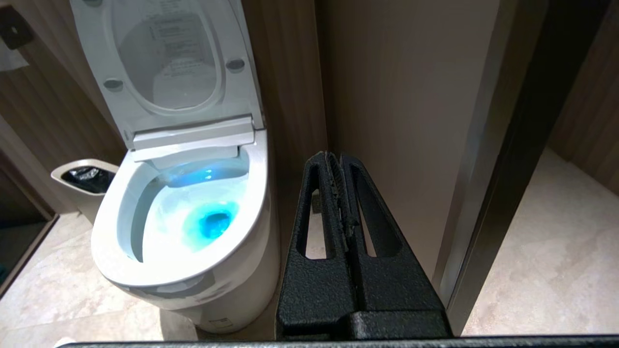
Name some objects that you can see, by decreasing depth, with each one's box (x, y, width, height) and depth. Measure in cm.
white trash can: [51, 159, 67, 65]; 105.3 cm
white toilet: [71, 0, 209, 333]; 88.0 cm

